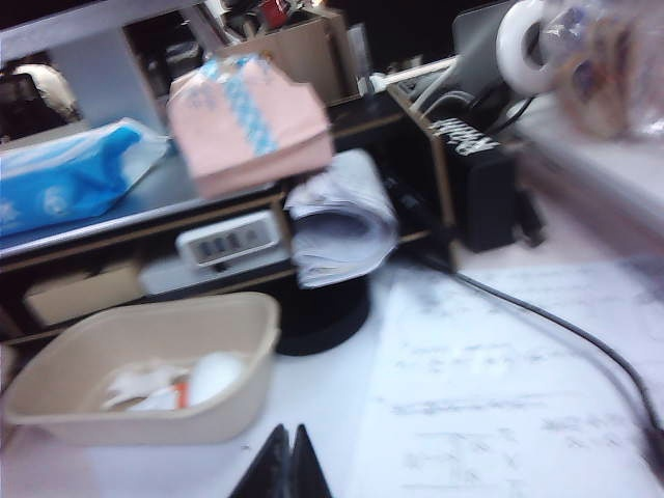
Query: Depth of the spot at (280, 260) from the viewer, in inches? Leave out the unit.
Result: 15.6
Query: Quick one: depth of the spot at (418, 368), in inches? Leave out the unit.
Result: 12.4
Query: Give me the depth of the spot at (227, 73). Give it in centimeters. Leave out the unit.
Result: 39.4
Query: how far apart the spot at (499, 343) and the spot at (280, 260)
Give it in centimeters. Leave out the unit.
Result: 18.3
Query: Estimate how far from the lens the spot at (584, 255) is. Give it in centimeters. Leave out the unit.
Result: 37.9
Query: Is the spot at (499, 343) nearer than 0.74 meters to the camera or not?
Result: yes
